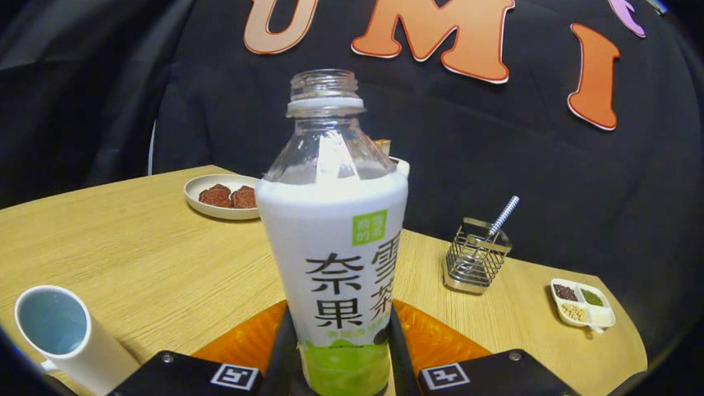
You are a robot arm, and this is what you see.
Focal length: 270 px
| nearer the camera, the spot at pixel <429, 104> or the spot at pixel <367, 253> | spot at pixel <367, 253> |
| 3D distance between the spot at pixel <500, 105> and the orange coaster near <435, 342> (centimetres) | 52.7 |
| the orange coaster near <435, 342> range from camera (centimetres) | 9.3 |
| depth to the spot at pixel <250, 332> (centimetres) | 10.0 |
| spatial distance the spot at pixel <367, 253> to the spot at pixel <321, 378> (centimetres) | 9.4 |
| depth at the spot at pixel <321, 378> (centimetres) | 11.1 |
